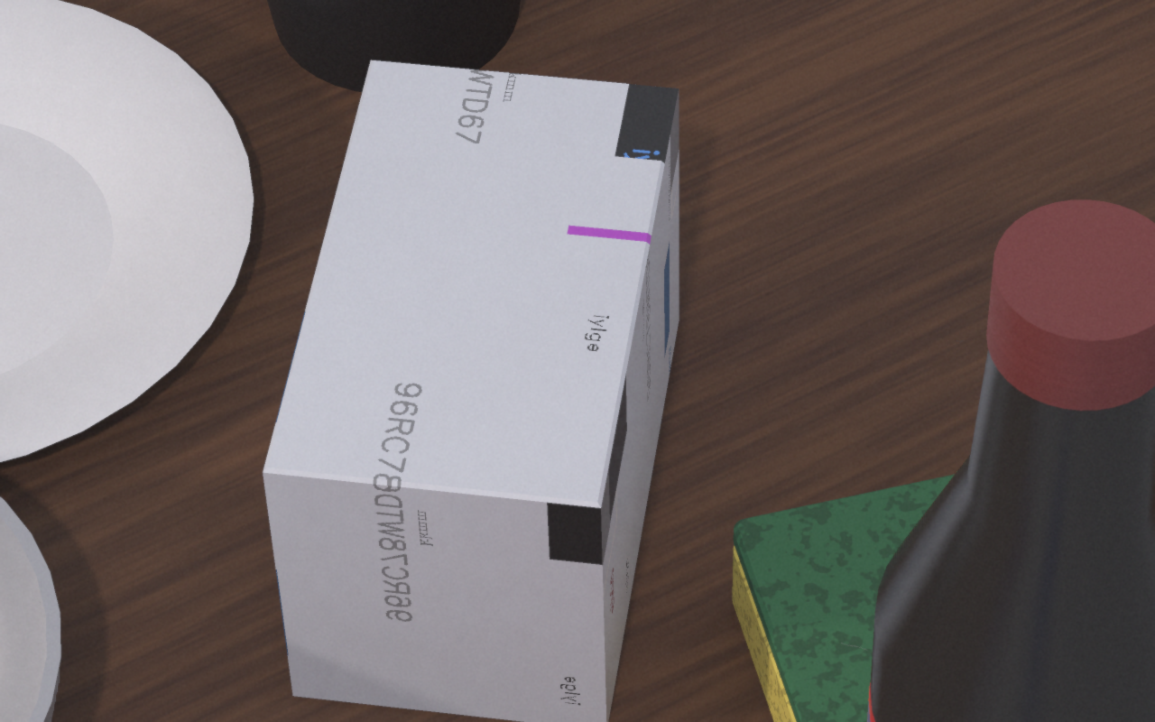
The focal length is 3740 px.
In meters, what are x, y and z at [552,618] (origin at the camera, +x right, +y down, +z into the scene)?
(-0.005, 0.054, 0.786)

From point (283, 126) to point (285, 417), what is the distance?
0.593 feet

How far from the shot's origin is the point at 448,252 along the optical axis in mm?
800

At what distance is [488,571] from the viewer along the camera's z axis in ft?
2.550

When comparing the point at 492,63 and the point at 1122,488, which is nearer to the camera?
the point at 1122,488

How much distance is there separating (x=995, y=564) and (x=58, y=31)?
39.1 cm

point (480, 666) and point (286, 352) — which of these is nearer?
point (480, 666)

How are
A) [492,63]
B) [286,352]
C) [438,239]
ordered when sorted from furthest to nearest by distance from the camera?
[492,63]
[286,352]
[438,239]

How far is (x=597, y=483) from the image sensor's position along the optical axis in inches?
29.85

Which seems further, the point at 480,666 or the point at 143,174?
the point at 143,174

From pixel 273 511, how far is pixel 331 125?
0.188 meters

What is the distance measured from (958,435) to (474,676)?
0.448 feet

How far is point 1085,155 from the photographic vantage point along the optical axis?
0.925 meters

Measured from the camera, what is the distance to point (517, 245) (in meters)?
0.801

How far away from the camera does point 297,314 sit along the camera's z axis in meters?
0.896

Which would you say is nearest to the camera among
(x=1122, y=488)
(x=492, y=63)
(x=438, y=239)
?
(x=1122, y=488)

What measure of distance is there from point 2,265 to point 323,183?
8.2 cm

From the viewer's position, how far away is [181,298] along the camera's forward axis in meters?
0.883

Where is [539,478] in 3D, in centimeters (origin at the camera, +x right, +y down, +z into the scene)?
(-0.8, 2.4, 75.9)

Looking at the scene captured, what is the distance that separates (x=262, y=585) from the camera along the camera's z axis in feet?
2.768

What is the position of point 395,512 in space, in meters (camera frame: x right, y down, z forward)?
(-0.037, 0.031, 0.766)

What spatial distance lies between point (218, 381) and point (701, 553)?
125mm

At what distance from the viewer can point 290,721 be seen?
0.819m
